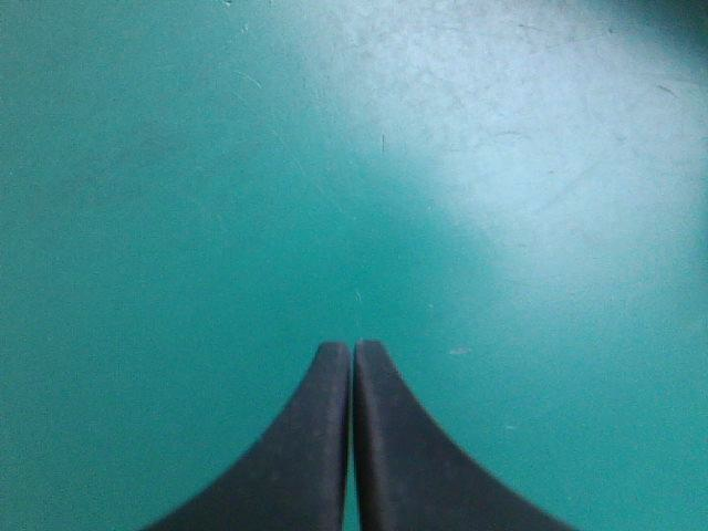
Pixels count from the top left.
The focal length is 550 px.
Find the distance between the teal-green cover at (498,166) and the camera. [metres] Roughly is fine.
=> 0.23 m
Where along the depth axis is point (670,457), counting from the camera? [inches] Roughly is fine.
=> 9 in
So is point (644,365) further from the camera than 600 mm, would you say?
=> no
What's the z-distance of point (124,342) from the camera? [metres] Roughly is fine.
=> 0.26 m
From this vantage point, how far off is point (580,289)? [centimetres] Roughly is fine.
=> 23 cm
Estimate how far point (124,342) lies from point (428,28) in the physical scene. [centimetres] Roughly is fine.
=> 20 cm
